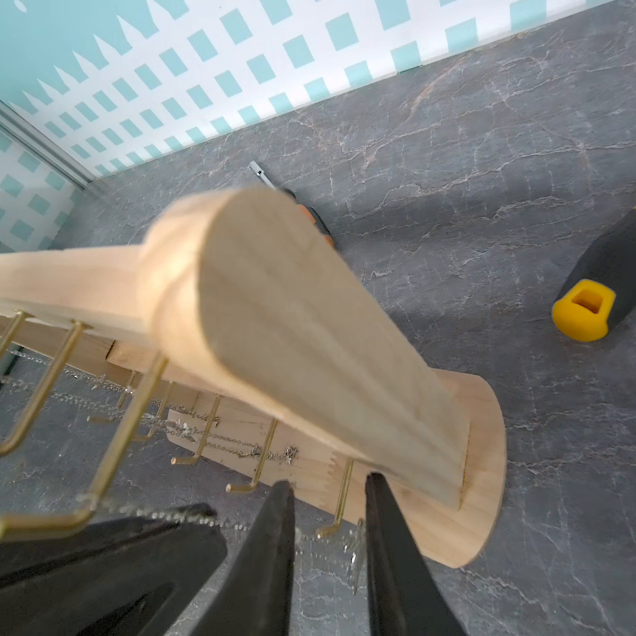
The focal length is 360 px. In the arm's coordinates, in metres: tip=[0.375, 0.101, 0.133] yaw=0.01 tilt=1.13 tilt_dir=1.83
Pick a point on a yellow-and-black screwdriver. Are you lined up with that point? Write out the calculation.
Yellow-and-black screwdriver: at (635, 248)
Where the gripper would land if it went straight down: (433, 539)
Gap right in the picture ≈ 0.125 m
Gap up in the picture ≈ 0.111 m
Picture right, in the arm's axes = (cos(yaw), sin(yaw)) = (cos(0.01), sin(0.01)) = (1.000, 0.010)
Picture up, in the arm's axes = (-sin(yaw), cos(yaw)) = (-0.010, 1.000)
Move = gap right * picture right + gap up * picture up = 0.125 * (1.000, 0.010) + 0.111 * (-0.010, 1.000) = (0.124, 0.112) m
New position = tip + move = (0.375, 0.101) + (0.124, 0.112) = (0.499, 0.213) m
Length of the move = sqrt(0.124^2 + 0.112^2) = 0.167 m
Lined up (within 0.02 m)? 0.167 >= 0.02, so no
